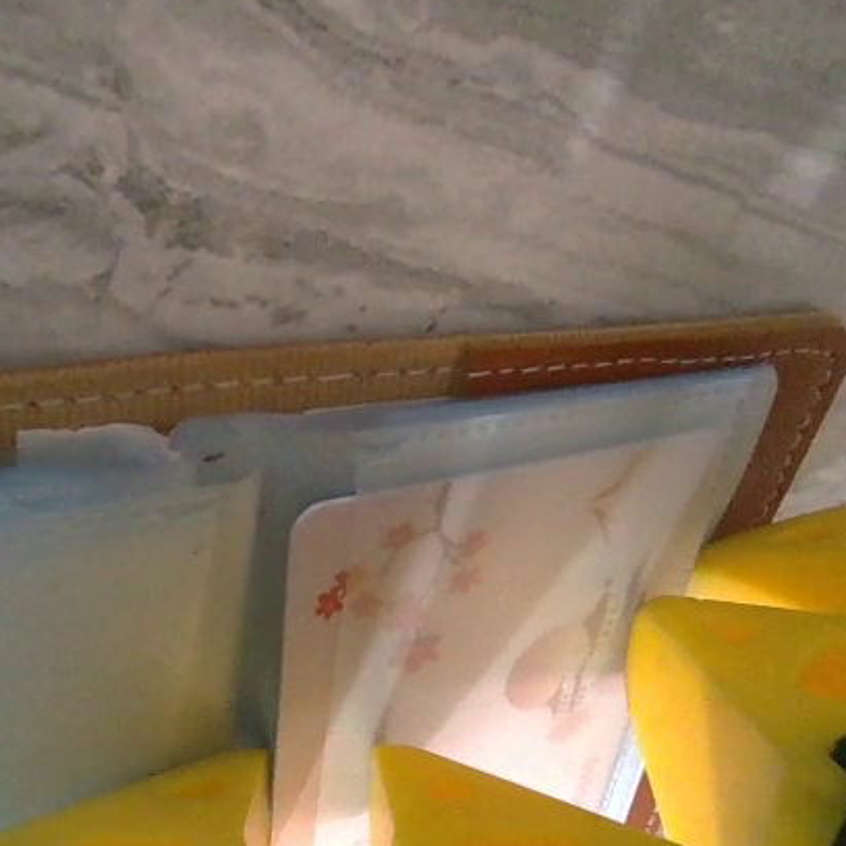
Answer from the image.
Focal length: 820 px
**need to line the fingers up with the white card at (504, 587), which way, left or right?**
right

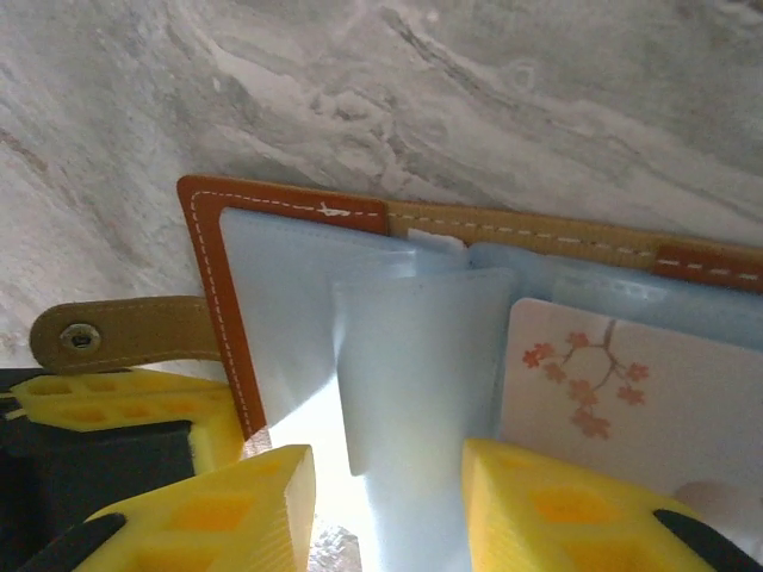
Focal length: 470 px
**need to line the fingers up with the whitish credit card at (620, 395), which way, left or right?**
right

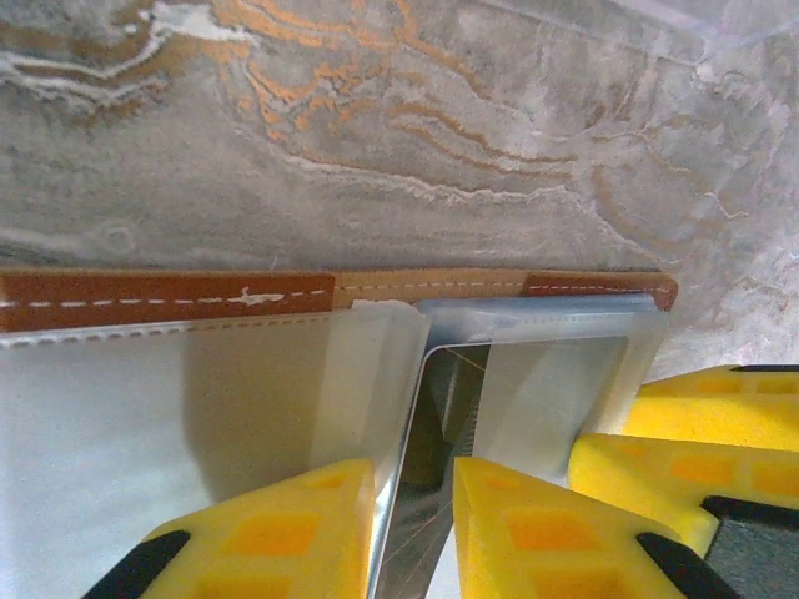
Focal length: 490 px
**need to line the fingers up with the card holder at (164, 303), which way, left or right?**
left

